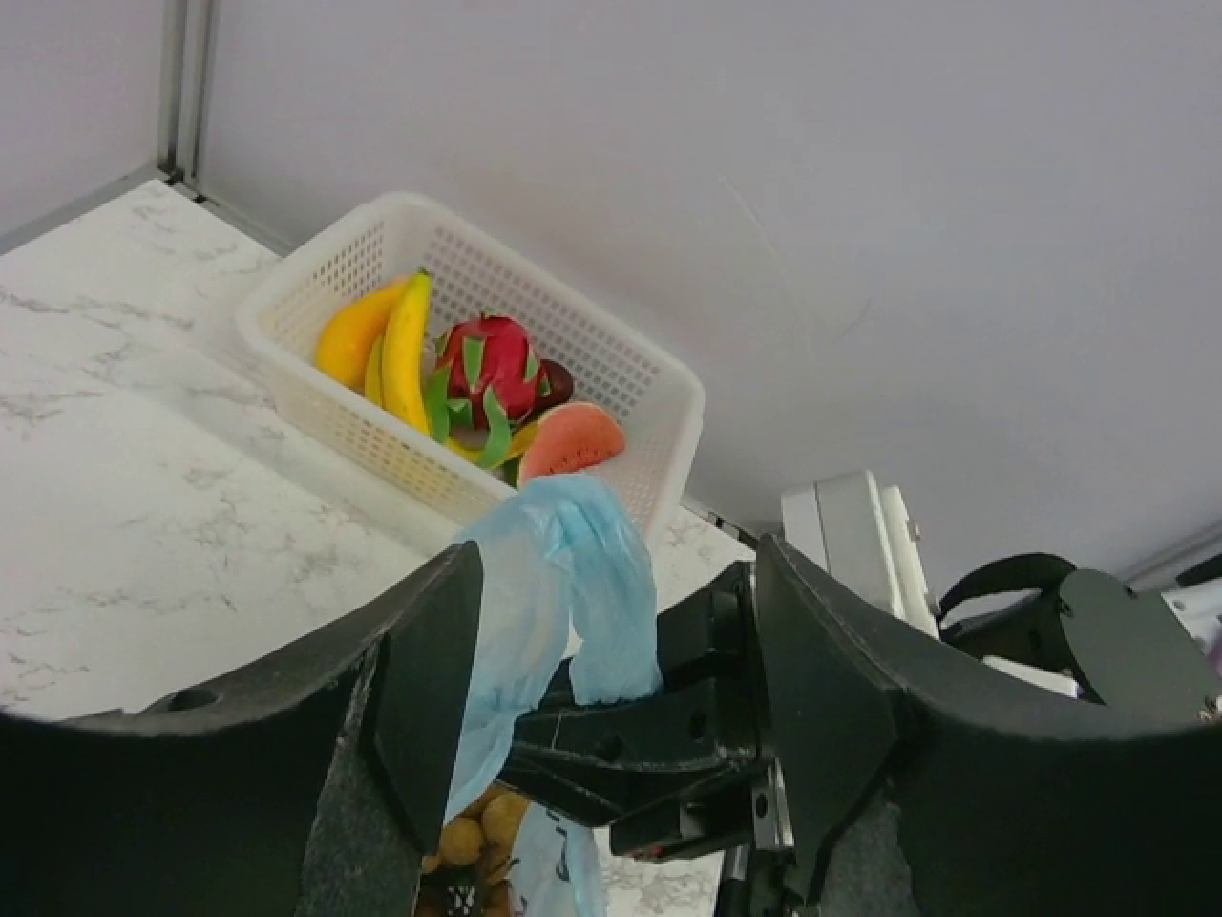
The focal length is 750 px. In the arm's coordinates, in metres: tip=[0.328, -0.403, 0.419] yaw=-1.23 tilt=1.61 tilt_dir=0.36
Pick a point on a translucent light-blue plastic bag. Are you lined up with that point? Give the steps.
Translucent light-blue plastic bag: pixel (562, 549)
Going straight down, the gripper lands: below the picture
Offset right in the picture ≈ -0.004 m
Offset up in the picture ≈ 0.014 m
Picture right, in the arm's axes = (cos(yaw), sin(yaw)) = (cos(-1.23), sin(-1.23)) = (0.334, -0.942)
Picture up, in the arm's axes = (-sin(yaw), cos(yaw)) = (0.942, 0.334)
Move = offset right · picture right + offset up · picture up = -0.004 · (0.334, -0.942) + 0.014 · (0.942, 0.334) = (0.012, 0.008) m
New position = tip + move = (0.328, -0.403) + (0.012, 0.008) = (0.340, -0.395) m
Distance to move = √(0.012² + 0.008²) = 0.014 m
Lined up (within 0.02 m)? 0.014 < 0.02, so yes
